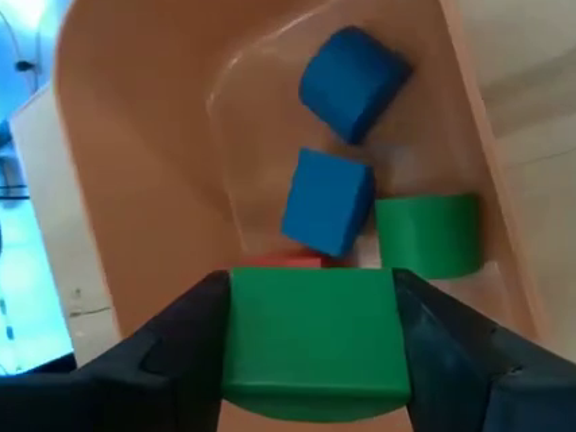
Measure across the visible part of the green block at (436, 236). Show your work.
Physical span ≈ 3.8 cm
Opposite edges: (378, 236), (483, 236)
Span in the image = 483 - 378 = 105 px
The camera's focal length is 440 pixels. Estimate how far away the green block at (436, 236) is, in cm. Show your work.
Distance from the camera = focal length · physical span / span in the image = 440 · 3.8 / 105 = 15.9 cm
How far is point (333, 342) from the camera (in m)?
0.086
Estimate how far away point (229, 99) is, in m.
0.218
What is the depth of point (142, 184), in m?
0.186
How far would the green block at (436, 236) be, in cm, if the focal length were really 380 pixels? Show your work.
Distance from the camera = focal length · physical span / span in the image = 380 · 3.8 / 105 = 13.8 cm
